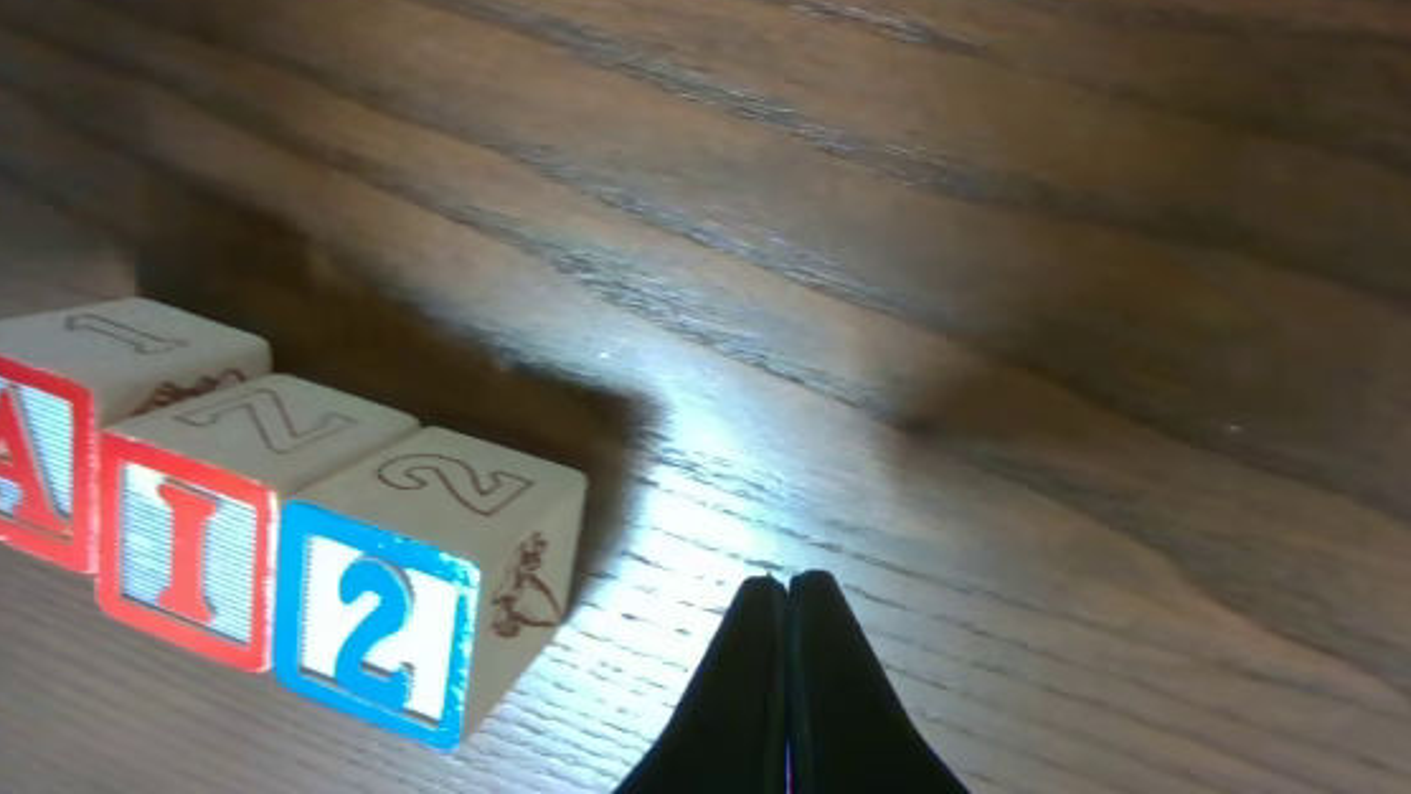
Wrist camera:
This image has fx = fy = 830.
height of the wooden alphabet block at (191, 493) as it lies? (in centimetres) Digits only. 3.1
